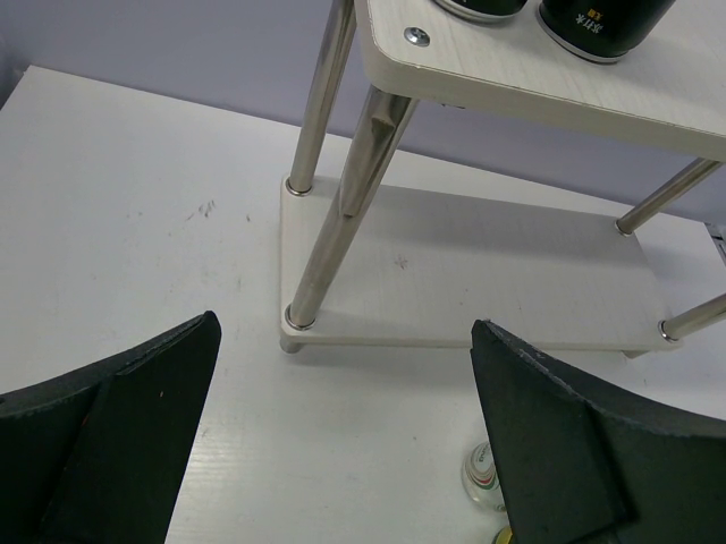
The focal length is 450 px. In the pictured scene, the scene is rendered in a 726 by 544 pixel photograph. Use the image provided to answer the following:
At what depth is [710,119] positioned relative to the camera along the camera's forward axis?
230 mm

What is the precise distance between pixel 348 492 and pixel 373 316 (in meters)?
0.166

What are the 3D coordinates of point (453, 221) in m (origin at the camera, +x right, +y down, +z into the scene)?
(0.110, -0.064, 0.534)

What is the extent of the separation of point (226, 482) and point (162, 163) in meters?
0.370

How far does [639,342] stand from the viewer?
52.4 centimetres

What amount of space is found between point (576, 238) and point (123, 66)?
0.624 metres

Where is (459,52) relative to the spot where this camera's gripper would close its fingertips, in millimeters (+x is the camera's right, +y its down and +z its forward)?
(49, -114, 42)

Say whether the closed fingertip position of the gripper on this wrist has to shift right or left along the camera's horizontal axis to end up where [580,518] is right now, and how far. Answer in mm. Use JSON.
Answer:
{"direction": "right", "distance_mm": 44}

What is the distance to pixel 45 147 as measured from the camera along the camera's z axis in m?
0.499

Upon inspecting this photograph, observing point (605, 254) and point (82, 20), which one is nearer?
point (82, 20)

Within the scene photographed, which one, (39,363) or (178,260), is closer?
(39,363)

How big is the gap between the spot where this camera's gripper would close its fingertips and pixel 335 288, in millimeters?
292

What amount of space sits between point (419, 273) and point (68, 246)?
0.365 m

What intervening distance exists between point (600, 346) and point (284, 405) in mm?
363

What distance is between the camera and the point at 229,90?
0.584 metres

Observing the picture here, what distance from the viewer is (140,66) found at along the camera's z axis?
55.4 cm

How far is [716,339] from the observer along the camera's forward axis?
66.0 centimetres

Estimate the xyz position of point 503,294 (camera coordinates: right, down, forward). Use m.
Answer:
(0.160, 0.022, 0.500)

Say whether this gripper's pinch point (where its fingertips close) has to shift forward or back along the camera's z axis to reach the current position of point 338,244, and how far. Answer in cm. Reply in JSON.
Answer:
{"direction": "forward", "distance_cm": 15.1}

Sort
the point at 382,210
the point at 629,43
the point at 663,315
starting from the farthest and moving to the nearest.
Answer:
the point at 663,315
the point at 382,210
the point at 629,43

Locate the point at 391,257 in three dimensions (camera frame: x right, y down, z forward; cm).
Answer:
(3.3, -1.8, 48.0)

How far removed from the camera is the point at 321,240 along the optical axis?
1.013ft

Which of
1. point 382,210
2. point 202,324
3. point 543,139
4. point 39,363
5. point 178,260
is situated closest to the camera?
point 202,324

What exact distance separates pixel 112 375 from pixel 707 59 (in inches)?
13.90

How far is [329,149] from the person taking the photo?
62.1 centimetres

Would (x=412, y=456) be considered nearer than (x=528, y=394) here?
No

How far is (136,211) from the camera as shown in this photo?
492mm
